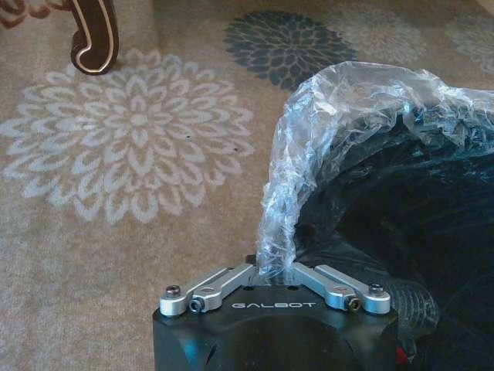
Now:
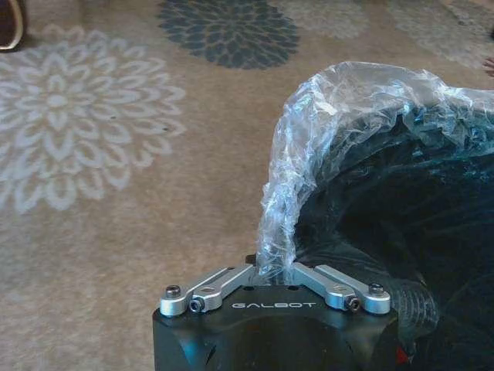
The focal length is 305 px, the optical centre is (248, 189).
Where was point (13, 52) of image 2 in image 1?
[101, 74]
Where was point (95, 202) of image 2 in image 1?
[174, 217]
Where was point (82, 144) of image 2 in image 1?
[162, 162]
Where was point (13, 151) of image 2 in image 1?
[103, 166]
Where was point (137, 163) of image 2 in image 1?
[211, 181]
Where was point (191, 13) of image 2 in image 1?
[255, 38]
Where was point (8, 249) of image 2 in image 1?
[100, 256]
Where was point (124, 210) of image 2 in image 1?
[200, 226]
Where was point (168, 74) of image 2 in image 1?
[237, 96]
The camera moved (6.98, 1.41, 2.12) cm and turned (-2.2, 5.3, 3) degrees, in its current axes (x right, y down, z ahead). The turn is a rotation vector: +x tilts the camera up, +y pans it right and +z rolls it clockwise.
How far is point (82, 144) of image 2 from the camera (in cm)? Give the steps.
Match in image 1: (162, 162)
Lens distortion: small
With the camera's turn undone = (162, 162) rotated by (2.2, -5.3, -3) degrees = (129, 155)
Parallax in x = 129 - 82 = 47 px
Pixels from centre = 129 - 248 = -119 px
Depth = (focal length · move right - pixels from centre · move ahead) / parallax = (305 · 6.98 - (-119) · 2.12) / 47 = (2128.9 - (-252.28)) / 47 = 2381.18 / 47 = 50.7 cm
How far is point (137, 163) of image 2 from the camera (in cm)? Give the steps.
Match in image 1: (211, 181)
Lens distortion: small
With the camera's turn undone = (211, 181) rotated by (2.2, -5.3, -3) degrees = (181, 172)
Parallax in x = 181 - 137 = 44 px
Pixels from centre = 181 - 248 = -67 px
Depth = (focal length · move right - pixels from centre · move ahead) / parallax = (305 · 6.98 - (-67) · 2.12) / 44 = (2128.9 - (-142.04)) / 44 = 2270.94 / 44 = 51.6 cm
